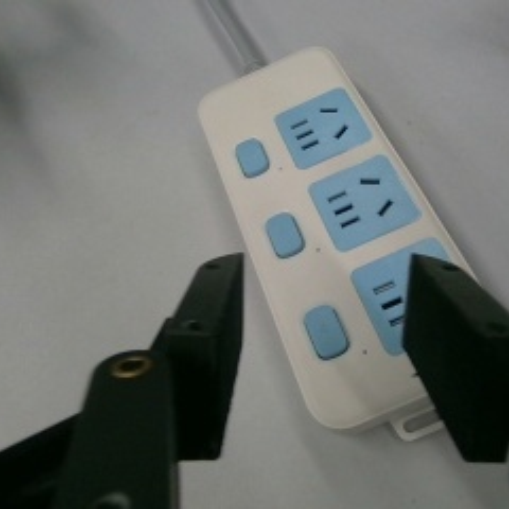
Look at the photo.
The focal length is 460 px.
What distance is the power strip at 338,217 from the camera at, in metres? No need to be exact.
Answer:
Around 0.18 metres.
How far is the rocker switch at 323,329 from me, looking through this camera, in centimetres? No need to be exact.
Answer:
Around 16 centimetres.
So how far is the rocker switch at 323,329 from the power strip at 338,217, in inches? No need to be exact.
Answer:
Around 2 inches.
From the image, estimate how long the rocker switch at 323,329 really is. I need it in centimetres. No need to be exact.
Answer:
Around 2 centimetres.
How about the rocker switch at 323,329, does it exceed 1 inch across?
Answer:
Nope.
